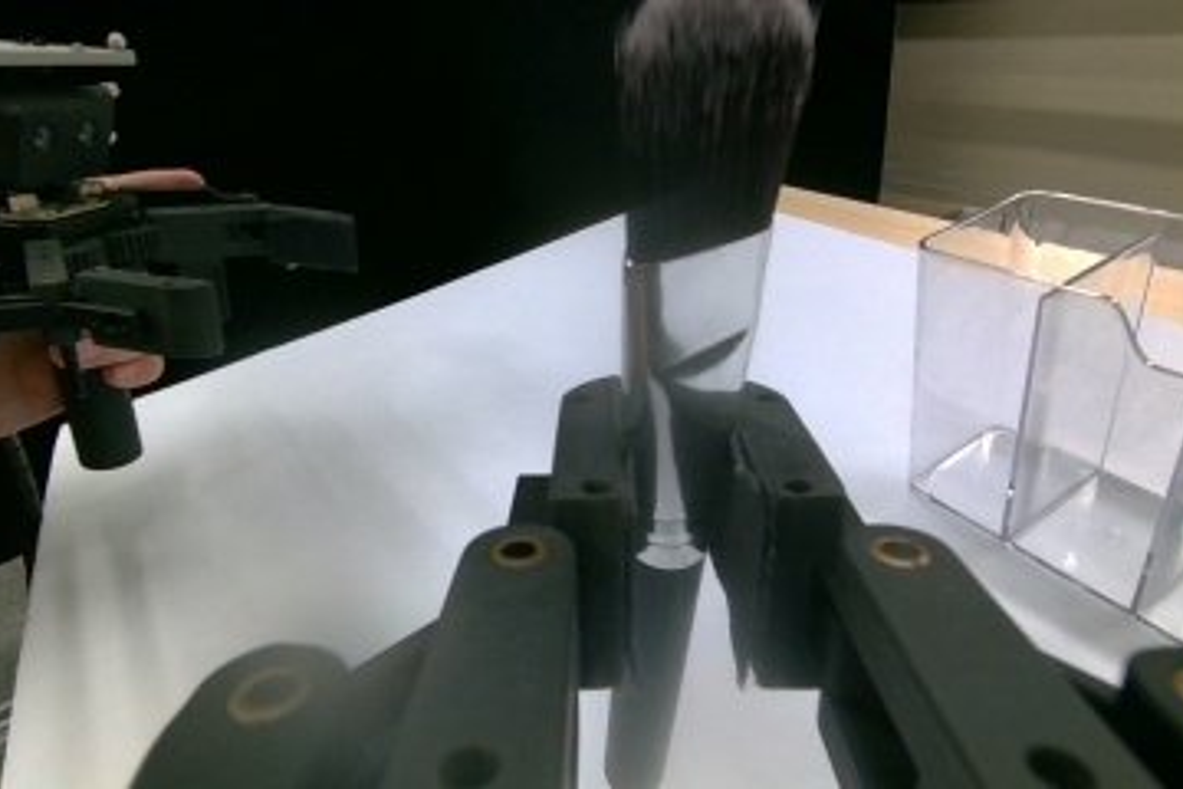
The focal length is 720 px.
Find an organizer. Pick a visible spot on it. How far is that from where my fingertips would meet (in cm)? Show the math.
Where the fingertips would meet: at (663, 434), depth ≈ 11.2 cm
Organizer: at (1109, 386), depth ≈ 18.9 cm
Ahead = object depth - fingertip depth = 18.9 - 11.2 = 7.7 cm
Right of the fingertips ≈ 12.5 cm
Down from the fingertips ≈ -0.8 cm
Total distance = sqrt(ahead^2 + right^2 + down^2) = sqrt(7.7^2 + 12.5^2 + (-0.8)^2) = 14.7 cm
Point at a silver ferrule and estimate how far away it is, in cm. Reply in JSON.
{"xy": [691, 297], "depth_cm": 7.0}
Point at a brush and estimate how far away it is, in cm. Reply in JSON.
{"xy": [711, 54], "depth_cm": 5.9}
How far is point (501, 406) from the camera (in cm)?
38.1
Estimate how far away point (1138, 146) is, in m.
1.230
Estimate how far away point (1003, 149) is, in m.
1.415
